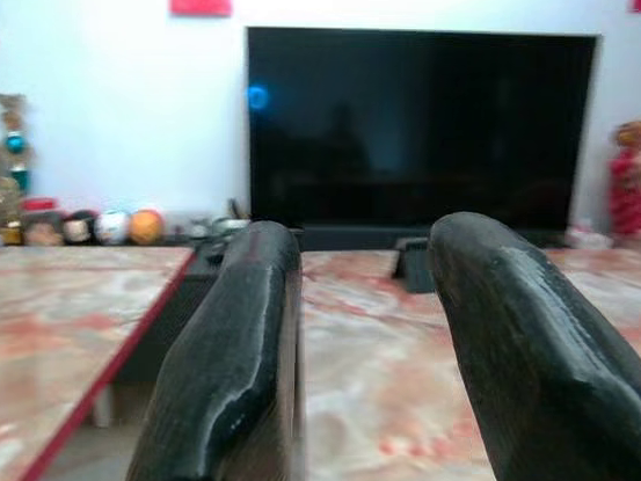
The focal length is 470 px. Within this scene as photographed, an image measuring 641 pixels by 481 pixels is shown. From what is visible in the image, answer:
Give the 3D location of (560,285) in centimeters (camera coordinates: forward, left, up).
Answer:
(6.8, -3.4, -0.7)

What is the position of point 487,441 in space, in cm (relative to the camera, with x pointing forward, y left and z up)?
(8.0, -2.9, -3.4)

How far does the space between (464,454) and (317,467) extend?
0.388 ft

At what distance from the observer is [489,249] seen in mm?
77

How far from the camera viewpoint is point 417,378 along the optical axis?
0.482 metres

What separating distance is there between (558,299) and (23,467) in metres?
0.416

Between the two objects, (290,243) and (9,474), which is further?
(9,474)

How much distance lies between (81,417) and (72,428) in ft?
0.062

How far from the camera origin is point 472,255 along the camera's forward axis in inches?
3.14

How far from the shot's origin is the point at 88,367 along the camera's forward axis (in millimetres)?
488

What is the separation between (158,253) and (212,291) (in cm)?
91.5

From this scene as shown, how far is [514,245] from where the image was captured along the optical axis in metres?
0.078

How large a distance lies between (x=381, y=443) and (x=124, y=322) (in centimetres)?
38.1

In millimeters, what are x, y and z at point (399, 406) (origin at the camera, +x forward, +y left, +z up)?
(434, -73, -155)

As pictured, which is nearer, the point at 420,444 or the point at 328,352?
the point at 420,444

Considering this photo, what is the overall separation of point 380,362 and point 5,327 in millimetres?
477

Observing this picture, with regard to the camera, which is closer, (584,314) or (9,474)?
(584,314)

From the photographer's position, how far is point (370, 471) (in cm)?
35.1

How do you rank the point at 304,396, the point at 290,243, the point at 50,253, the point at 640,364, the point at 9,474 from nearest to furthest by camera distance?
the point at 640,364
the point at 290,243
the point at 9,474
the point at 304,396
the point at 50,253

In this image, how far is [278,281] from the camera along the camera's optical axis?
7.0cm

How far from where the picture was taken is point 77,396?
43.6cm

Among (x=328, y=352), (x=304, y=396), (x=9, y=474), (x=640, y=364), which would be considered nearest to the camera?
(x=640, y=364)

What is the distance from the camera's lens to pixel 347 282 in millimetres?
770
